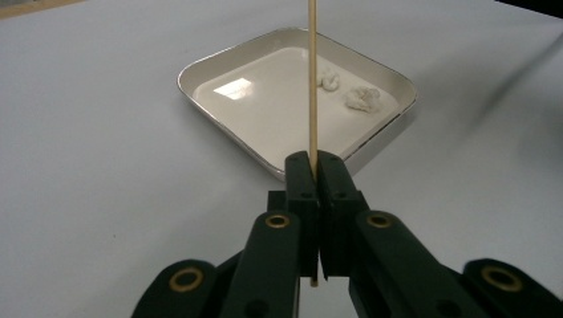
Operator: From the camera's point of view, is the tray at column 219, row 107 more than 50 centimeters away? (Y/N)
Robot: N.
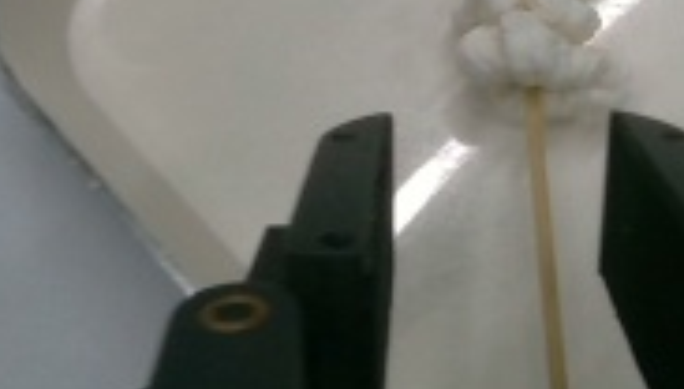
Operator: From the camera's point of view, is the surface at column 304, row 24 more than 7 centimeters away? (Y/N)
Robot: Y.
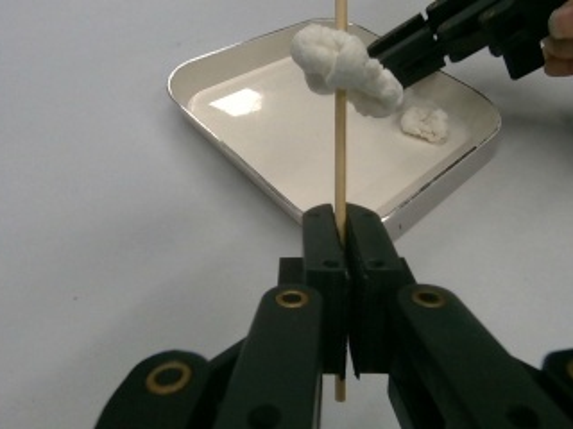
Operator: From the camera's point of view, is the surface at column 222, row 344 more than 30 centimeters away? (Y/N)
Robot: N.
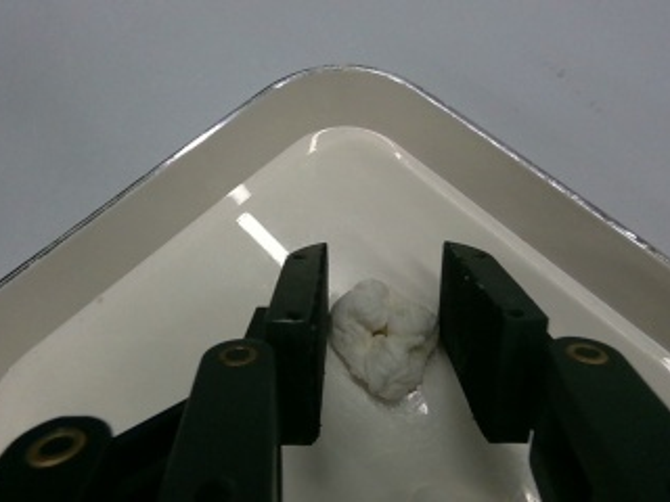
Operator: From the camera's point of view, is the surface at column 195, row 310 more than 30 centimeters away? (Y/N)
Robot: N.
